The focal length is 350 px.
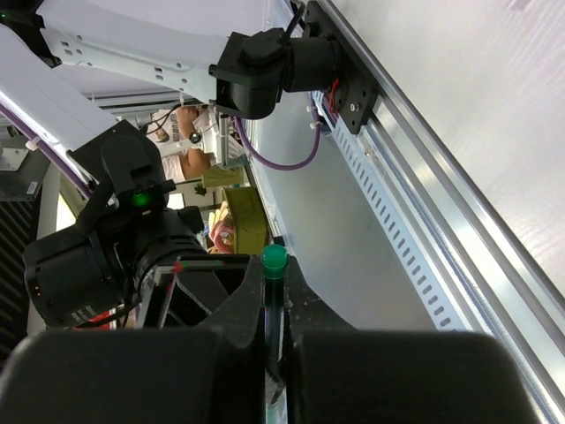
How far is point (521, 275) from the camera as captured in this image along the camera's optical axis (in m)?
0.238

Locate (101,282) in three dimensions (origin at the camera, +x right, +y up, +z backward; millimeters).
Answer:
(-132, -51, -252)

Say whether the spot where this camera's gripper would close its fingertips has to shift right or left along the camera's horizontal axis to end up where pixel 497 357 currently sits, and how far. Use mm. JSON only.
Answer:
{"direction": "right", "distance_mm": 22}

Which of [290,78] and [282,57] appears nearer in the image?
[282,57]

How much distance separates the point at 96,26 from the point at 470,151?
383 millimetres

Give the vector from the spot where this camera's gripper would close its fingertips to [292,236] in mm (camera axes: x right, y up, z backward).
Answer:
(27, -30, -603)

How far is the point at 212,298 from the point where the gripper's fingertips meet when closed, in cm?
4.5

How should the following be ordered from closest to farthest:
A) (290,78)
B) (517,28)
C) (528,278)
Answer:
1. (517,28)
2. (528,278)
3. (290,78)

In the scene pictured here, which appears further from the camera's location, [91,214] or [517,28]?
[91,214]

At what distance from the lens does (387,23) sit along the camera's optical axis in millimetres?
327

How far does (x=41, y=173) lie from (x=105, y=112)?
0.503 meters

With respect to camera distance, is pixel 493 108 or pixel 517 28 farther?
pixel 493 108

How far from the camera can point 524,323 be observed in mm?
243

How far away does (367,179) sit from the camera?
41.0 centimetres

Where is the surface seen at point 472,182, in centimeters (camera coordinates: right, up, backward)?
(14.9, 2.4, -26.7)

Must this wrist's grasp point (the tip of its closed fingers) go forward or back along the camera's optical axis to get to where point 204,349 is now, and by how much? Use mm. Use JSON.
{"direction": "back", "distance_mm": 114}

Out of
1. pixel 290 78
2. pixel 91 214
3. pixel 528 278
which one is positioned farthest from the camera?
pixel 290 78

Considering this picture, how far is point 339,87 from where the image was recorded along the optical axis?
41.5 centimetres

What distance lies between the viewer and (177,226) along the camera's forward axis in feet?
0.891

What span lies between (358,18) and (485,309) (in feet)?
1.030

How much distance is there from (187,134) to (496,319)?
1.351 meters

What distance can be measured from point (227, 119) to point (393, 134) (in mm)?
1043

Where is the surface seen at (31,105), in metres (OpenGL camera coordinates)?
(-0.224, 0.096, -0.307)

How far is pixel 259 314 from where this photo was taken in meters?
0.084

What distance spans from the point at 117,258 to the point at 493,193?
11.27 inches

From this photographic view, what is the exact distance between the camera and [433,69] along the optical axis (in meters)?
0.282

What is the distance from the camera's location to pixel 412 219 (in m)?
0.343
